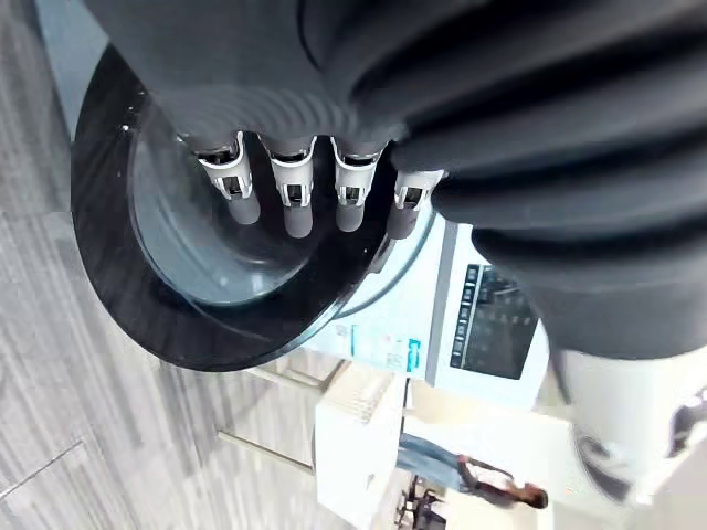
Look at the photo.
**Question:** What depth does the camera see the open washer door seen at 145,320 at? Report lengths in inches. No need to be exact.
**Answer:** 9

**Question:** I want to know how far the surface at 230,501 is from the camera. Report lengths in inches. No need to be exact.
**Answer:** 45

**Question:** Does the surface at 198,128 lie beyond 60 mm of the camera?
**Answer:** Yes.

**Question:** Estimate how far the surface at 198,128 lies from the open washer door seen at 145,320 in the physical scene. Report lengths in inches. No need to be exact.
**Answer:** 7

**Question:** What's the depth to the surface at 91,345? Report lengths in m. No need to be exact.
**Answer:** 0.66

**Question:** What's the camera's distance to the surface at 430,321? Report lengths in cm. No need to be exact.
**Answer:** 45

